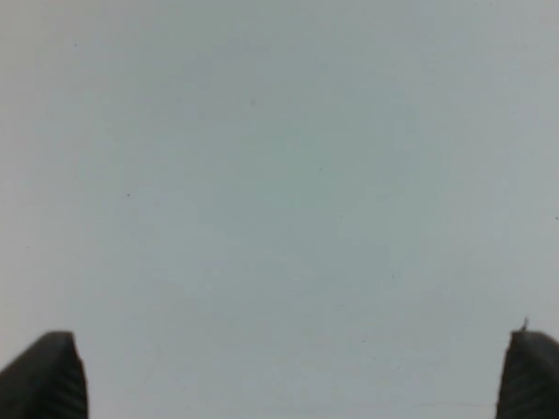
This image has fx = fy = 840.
Q: depth of the spot at (551, 146)
No need to be exact.
A: Estimated at 35 centimetres.
Q: I want to know how far the spot at (541, 285) is from the camera. No need to be exact.
A: Estimated at 30 centimetres.
Q: How far is the spot at (252, 404) from the spot at (73, 369)? No need to be exact.
A: Roughly 17 centimetres in a straight line.
Q: How far does the spot at (197, 79) lie from the point of view of this shot? No need to be exact.
A: Approximately 42 centimetres.
Q: Depth ordering question: the spot at (177, 244) in front of the spot at (73, 369) relative to the camera?
A: no
Q: Distance of the spot at (252, 404) from the lens? No need to be exact.
A: About 27 centimetres from the camera.
Q: I need the actual distance from the spot at (177, 244) to the spot at (541, 285), not the on-screen one. No need to be exact.
A: Around 14 centimetres, point to point.
Q: What depth does the camera see the spot at (5, 325) at? No need to be exact.
A: Its depth is about 31 centimetres.
